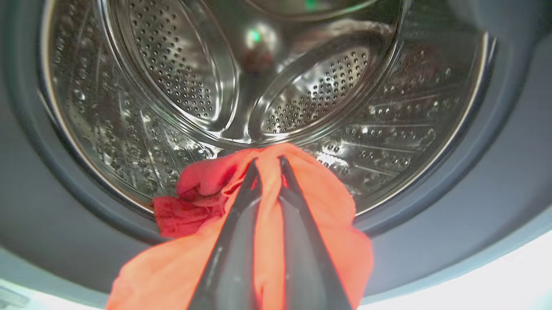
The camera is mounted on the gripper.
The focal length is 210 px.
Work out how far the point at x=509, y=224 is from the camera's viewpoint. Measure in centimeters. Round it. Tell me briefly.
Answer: Measured from the camera, the point at x=509, y=224 is 14 centimeters away.
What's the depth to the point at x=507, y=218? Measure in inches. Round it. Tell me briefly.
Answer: From the lens, the point at x=507, y=218 is about 6 inches away.
